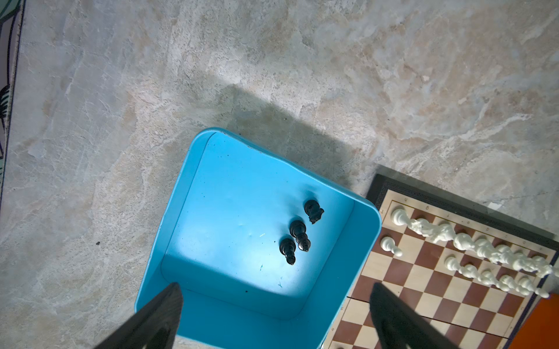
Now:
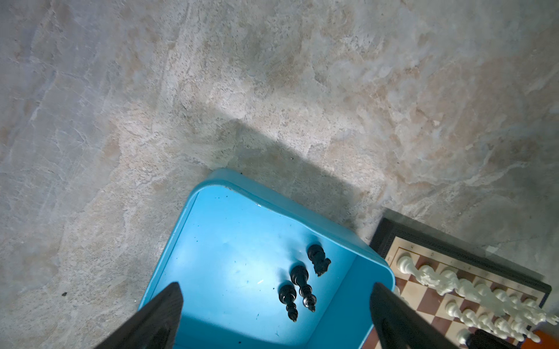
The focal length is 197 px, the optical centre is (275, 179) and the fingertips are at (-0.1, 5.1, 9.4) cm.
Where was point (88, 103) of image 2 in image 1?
[109, 77]
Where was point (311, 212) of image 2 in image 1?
[305, 167]
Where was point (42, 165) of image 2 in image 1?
[76, 131]
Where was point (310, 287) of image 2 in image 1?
[306, 234]
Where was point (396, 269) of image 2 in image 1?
[390, 221]
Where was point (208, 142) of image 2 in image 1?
[209, 107]
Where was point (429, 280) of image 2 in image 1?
[420, 228]
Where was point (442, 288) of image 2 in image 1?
[434, 235]
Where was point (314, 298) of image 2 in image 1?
[308, 244]
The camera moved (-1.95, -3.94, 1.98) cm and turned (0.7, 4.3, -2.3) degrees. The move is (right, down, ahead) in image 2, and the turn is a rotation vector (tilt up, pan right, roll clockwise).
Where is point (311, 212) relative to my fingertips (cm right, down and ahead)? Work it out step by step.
In image 1: (305, 167)
Lens distortion: small, but non-square pixels can throw off triangulation
Estimated depth ≈ 19.7 cm
Right of the camera ≈ 3.6 cm
Down from the camera ≈ 3.1 cm
From the fingertips = (right, down, depth) - fingertips = (3.6, 3.1, 19.7) - (-0.1, 5.1, 9.4) = (3.7, -2.0, 10.3) cm
Between the fingers? no
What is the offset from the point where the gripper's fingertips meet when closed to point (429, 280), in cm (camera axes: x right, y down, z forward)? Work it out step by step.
In image 1: (420, 228)
Lens distortion: small
Without the rotation = (420, 228) rotated by (-0.7, -4.3, 2.3) degrees = (397, 233)
Parallax in y = 233 - 280 = -47 px
Pixels from centre = 233 - 179 = 54 px
Depth = (focal length · move down - pixels from centre · move ahead) / parallax = (197 · (-3.94) - 54 · 1.98) / (-47) = (-776.18 - 106.92) / (-47) = -883.1 / (-47) = 18.8 cm
Right of the camera ≈ 14.7 cm
Down from the camera ≈ 9.0 cm
From the fingertips = (right, down, depth) - fingertips = (14.7, 9.0, 18.8) - (-0.1, 5.1, 9.4) = (14.8, 3.9, 9.4) cm
Between the fingers? no
